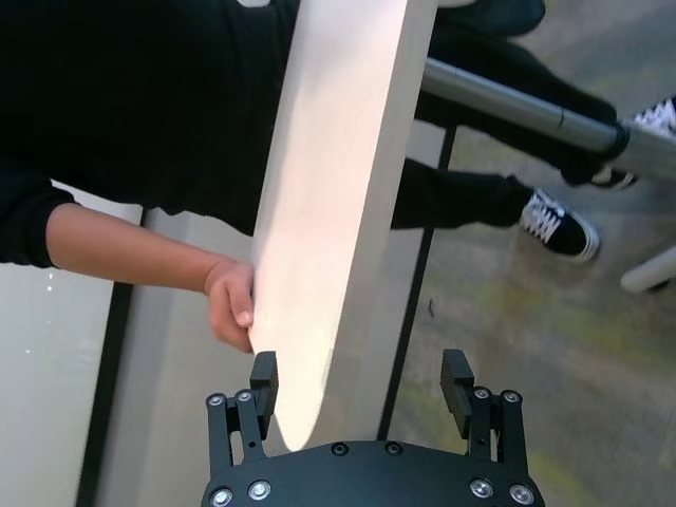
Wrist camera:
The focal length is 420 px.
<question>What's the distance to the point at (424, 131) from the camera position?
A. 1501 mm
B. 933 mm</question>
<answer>A</answer>
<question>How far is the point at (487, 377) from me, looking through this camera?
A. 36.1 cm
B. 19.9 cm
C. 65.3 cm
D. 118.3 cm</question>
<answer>D</answer>
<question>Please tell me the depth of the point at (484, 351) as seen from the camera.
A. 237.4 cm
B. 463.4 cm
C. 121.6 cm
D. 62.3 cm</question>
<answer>C</answer>
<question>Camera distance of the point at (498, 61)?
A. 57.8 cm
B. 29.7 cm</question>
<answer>A</answer>
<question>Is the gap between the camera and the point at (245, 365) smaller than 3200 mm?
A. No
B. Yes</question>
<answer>B</answer>
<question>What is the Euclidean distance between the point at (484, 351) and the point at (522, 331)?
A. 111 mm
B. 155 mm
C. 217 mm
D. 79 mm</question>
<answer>B</answer>
